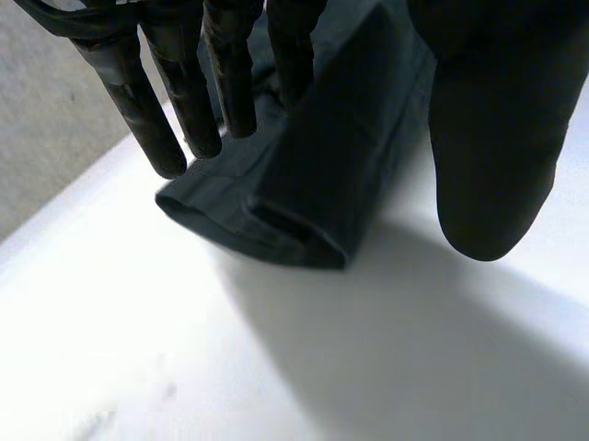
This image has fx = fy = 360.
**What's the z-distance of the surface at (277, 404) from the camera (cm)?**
26.7

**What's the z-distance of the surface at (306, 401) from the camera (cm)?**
26.2

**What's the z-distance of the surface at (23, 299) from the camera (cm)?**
44.8

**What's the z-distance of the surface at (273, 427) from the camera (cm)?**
25.8

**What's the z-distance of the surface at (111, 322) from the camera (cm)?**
37.5

